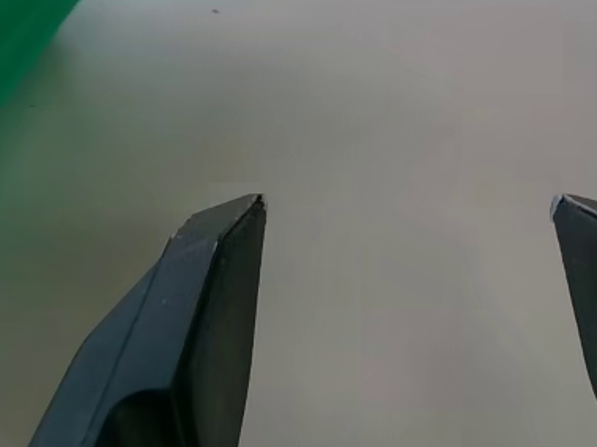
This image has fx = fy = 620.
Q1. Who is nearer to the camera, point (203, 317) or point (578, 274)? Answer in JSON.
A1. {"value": "point (203, 317)"}

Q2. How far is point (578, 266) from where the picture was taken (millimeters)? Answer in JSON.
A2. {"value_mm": 90}

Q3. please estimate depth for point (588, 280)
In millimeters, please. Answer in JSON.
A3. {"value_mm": 87}

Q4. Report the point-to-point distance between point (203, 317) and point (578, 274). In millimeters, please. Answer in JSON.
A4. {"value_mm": 56}

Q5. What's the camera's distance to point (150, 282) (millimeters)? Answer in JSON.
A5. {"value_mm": 73}

